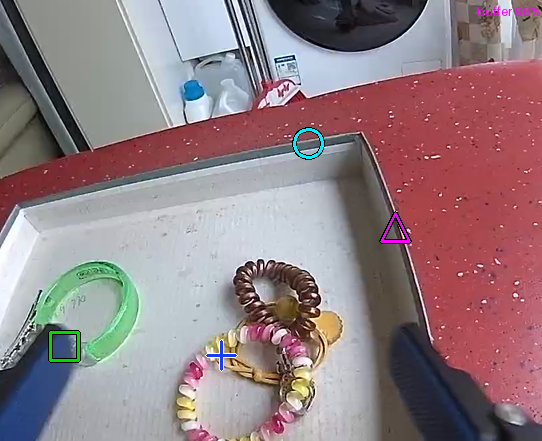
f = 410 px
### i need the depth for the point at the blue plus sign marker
21 cm.

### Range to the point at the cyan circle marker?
27 cm.

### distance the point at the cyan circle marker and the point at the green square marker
21 cm.

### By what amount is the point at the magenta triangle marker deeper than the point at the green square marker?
11 cm.

